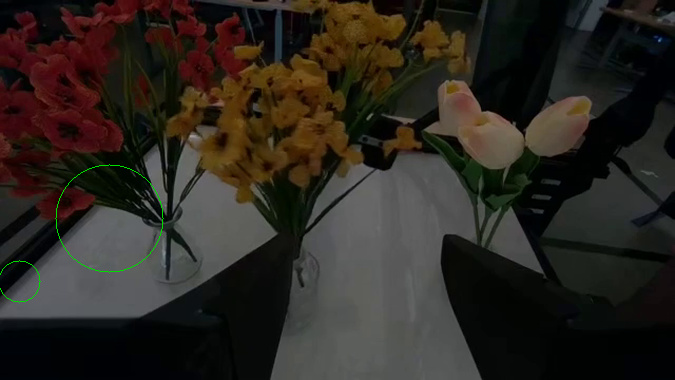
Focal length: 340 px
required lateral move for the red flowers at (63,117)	left
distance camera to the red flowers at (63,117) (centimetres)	21
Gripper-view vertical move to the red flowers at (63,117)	up
